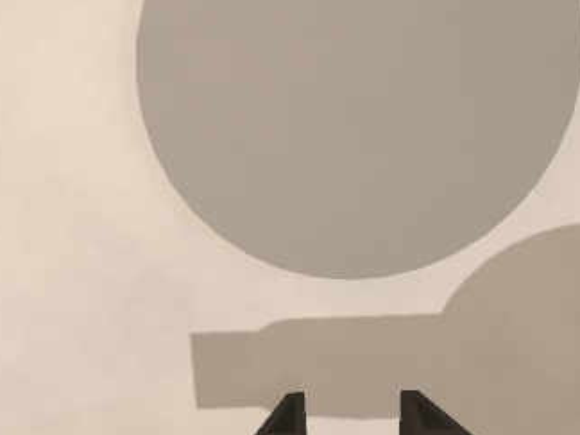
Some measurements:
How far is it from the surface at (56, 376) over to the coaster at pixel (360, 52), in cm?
11.2cm.
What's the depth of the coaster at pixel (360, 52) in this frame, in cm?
14.4cm.
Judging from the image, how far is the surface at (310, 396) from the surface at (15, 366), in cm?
7.7cm.
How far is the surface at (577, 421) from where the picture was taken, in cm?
18.4cm.
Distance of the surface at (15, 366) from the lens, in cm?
17.2cm.
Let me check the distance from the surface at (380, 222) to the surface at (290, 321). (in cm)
3.5cm.
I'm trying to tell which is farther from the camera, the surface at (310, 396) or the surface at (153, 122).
The surface at (310, 396).
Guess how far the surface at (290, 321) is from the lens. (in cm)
17.0cm.
